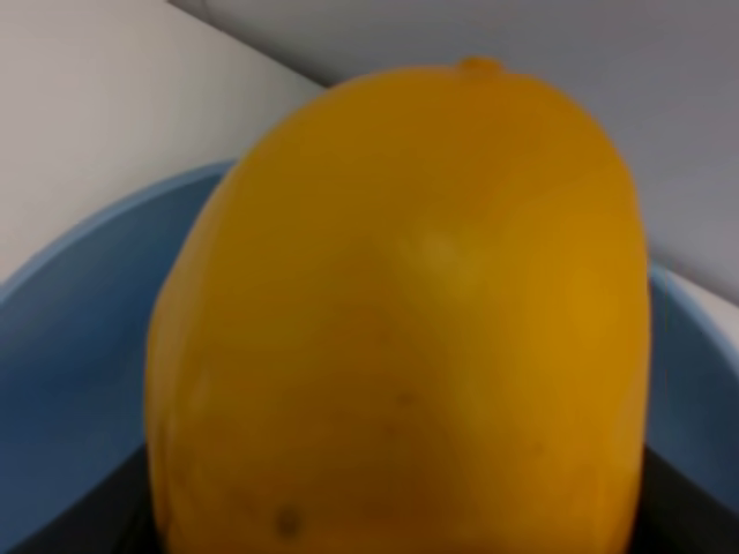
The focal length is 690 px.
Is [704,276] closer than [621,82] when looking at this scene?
No

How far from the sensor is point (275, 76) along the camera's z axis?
0.26 metres

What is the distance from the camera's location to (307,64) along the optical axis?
0.25m

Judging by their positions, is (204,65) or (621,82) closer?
(621,82)

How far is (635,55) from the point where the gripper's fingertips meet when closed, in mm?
105

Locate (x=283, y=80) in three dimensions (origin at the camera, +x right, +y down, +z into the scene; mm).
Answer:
(-31, -75, 262)

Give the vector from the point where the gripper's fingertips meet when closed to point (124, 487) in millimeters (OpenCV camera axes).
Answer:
(-41, 0, -15)

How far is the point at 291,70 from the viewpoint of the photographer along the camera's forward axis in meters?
0.26

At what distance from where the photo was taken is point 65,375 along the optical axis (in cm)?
19.2

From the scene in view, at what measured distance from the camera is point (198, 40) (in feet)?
0.89

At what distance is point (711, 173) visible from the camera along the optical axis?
0.18 metres

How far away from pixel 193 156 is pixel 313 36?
2.41 inches

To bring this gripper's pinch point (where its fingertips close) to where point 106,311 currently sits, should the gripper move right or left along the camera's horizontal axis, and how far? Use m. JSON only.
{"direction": "left", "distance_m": 0.075}

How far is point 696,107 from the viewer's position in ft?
0.53

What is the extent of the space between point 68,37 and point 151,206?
14.5 centimetres

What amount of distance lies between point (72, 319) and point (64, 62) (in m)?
0.13

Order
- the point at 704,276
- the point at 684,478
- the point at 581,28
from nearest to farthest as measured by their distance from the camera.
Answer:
the point at 684,478 → the point at 581,28 → the point at 704,276

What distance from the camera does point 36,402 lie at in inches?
7.38

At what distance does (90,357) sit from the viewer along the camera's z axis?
0.20 m

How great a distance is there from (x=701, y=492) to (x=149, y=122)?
0.22m

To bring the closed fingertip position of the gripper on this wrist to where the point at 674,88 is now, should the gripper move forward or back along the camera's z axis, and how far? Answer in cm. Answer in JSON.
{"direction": "forward", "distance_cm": 3.9}

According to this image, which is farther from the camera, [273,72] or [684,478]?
[273,72]

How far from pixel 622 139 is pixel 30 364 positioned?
166 millimetres

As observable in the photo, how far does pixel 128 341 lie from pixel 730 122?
0.540 ft

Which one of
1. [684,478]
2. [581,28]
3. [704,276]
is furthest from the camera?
[704,276]

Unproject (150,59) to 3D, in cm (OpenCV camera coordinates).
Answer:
(-8.3, -8.5, 26.9)

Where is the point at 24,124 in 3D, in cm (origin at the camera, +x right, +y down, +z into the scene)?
(-12.7, -5.9, 26.2)
